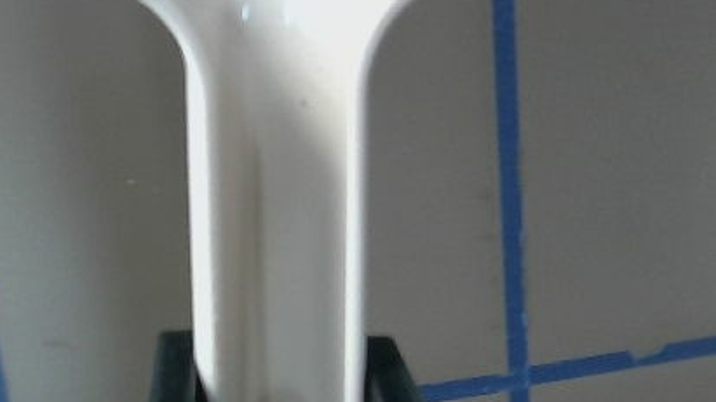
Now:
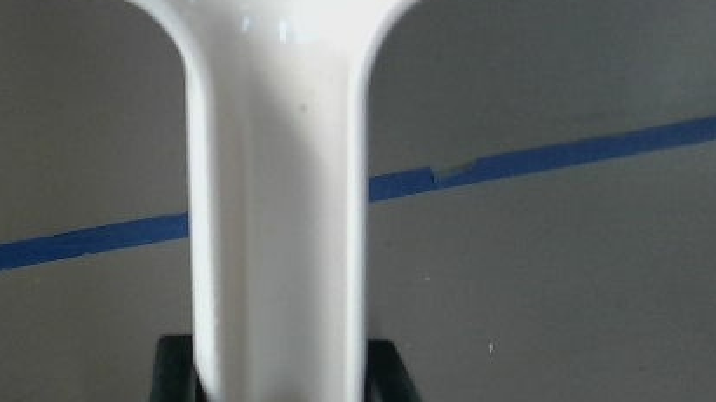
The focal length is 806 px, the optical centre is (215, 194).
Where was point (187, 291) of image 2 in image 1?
out of view
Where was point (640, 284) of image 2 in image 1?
out of view
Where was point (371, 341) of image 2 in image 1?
on the gripper
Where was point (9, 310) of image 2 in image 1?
out of view
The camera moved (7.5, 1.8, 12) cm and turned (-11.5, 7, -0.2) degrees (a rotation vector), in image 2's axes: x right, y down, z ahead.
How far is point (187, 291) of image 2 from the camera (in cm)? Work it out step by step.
In image 1: out of view, so can't triangulate
Estimated depth: about 28.2 cm
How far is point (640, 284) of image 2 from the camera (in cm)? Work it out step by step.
In image 1: out of view, so can't triangulate
Estimated depth: about 31.5 cm
